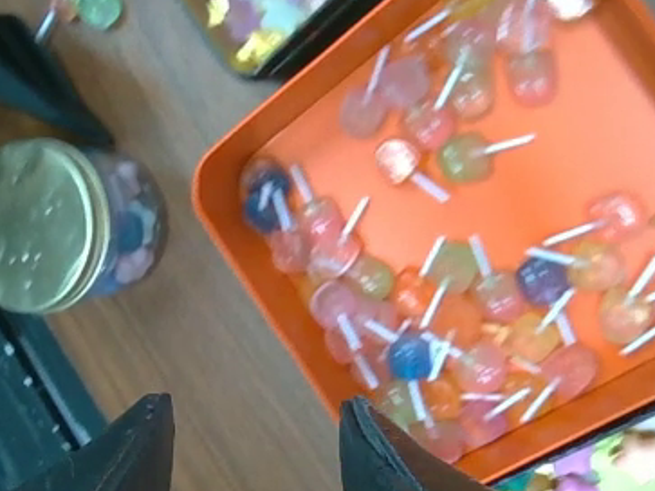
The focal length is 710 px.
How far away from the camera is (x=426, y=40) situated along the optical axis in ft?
1.076

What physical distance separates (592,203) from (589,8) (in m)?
0.079

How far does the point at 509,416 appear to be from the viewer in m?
0.329

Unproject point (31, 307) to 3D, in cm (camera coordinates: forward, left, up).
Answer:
(32.9, 14.2, -3.0)

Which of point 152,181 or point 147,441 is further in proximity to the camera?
point 152,181

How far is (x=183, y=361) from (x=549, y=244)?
202mm

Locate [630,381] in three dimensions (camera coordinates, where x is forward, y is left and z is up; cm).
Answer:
(30.1, -12.5, -5.7)

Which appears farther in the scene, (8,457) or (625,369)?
(8,457)

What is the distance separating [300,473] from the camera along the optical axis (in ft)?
1.244

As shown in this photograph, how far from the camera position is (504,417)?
0.330 meters

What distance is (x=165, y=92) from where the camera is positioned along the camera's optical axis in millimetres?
379

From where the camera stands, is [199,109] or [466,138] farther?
[199,109]

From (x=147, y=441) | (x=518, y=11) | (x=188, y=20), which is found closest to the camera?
(x=147, y=441)

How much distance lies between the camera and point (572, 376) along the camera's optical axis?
0.321 metres

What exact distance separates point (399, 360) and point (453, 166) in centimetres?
9.2

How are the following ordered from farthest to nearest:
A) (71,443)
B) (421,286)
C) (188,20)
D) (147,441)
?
1. (71,443)
2. (188,20)
3. (421,286)
4. (147,441)

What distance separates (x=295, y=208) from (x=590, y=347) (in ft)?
0.496

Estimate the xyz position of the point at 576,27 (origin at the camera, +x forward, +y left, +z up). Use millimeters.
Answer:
(317, -103, 90)

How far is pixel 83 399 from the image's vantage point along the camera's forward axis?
42.3 centimetres

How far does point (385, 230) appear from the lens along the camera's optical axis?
0.348 metres

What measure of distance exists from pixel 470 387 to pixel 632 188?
11.0 cm

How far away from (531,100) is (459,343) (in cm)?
11.1

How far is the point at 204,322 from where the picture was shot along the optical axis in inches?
15.20
